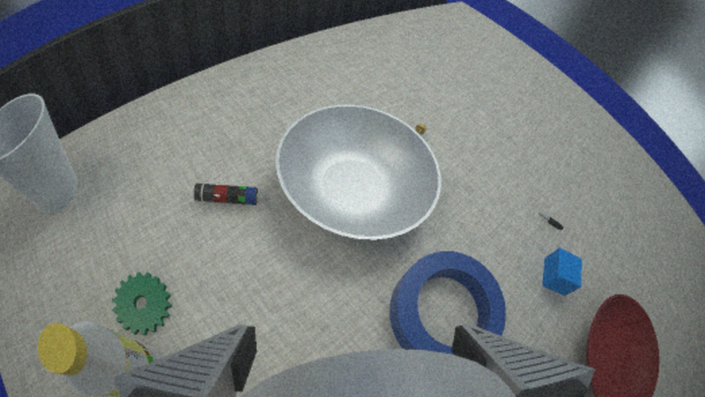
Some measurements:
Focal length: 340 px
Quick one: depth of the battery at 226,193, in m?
Roughly 0.317 m
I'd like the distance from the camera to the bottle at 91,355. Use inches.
Roughly 5.5 in
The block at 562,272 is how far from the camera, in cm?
Roughly 32.3 cm
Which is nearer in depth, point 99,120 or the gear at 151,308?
The gear at 151,308
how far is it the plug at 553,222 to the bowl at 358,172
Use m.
Roughly 0.266 m
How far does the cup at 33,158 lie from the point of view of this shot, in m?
Roughly 0.209 m
